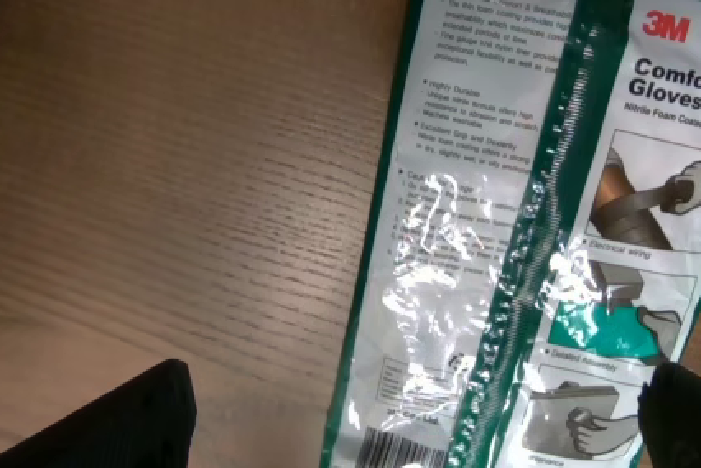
(1) If you slide a card upward over the picture from the bottom, which of the package at (612,20) or the barcode at (397,465) disappears sooner? Return JSON.
Solution: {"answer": "the barcode"}
(2) Which side of the package at (612,20) do I nudge, right or left, so it ends up farther from the middle of the image? Return JSON.
Solution: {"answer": "left"}
(3) If the barcode at (397,465) and the package at (612,20) traded places in a tray, with the barcode at (397,465) moving to where the package at (612,20) is, which way in the image would the barcode at (397,465) move, right or left? Return JSON.
Solution: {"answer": "right"}
(4) If the photo is rotated 90 degrees clockwise, which ends up farther right: the package at (612,20) or the barcode at (397,465)? Return JSON.
Solution: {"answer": "the package"}
